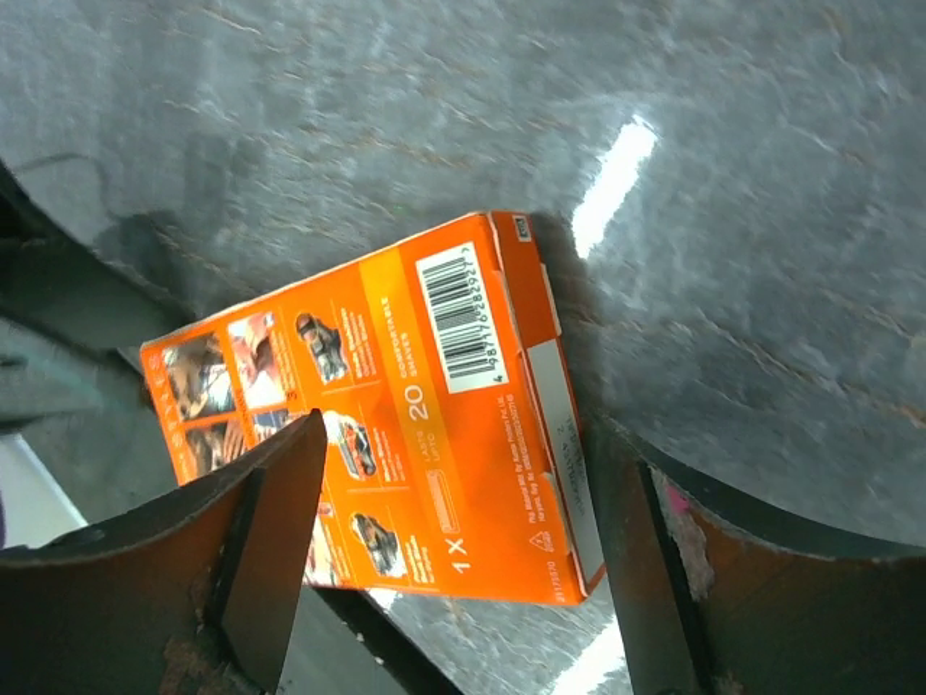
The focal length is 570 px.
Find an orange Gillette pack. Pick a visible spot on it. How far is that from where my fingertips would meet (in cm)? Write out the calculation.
Where the fingertips would meet: at (453, 427), depth: about 14.9 cm
Orange Gillette pack: at (423, 348), depth: about 15.0 cm
Forward = object depth - fingertip depth = 15.0 - 14.9 = 0.1 cm
Right of the fingertips: about -0.8 cm
Down from the fingertips: about -2.1 cm
Straight-line distance = sqrt(forward^2 + right^2 + down^2) = sqrt(0.1^2 + (-0.8)^2 + (-2.1)^2) = 2.2 cm
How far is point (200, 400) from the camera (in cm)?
21.1
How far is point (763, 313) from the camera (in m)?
0.130
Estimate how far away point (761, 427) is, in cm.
13.5
